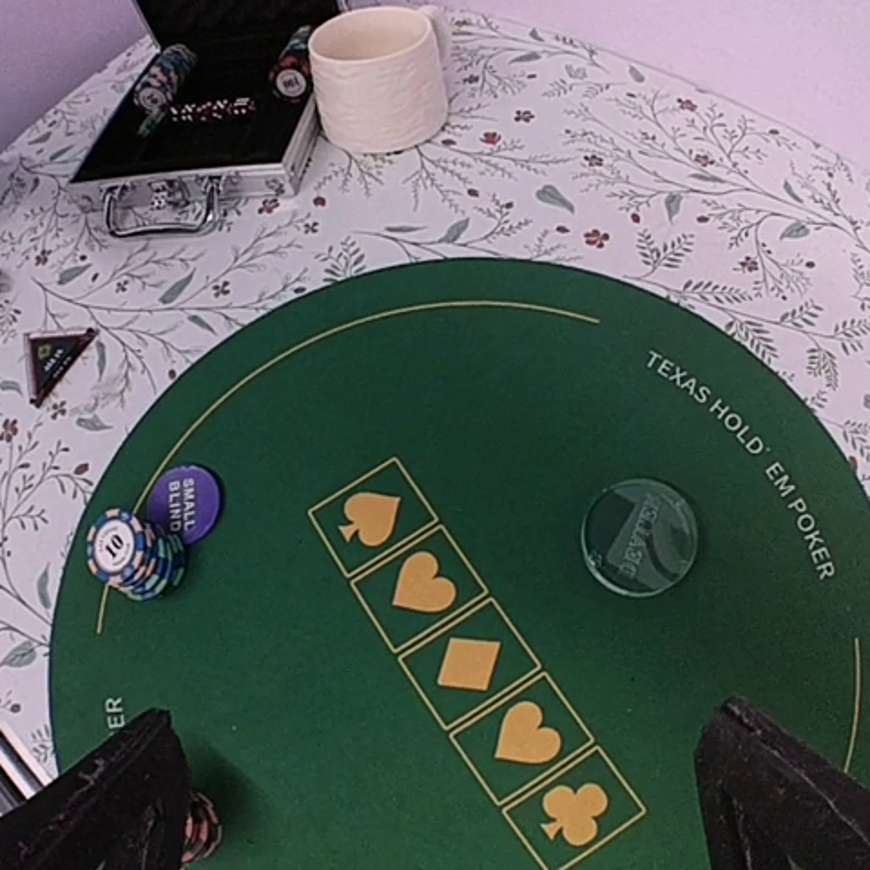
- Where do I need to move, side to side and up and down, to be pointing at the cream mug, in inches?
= 1.2 left; 4.7 up
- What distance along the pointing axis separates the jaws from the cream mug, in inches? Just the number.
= 15.7
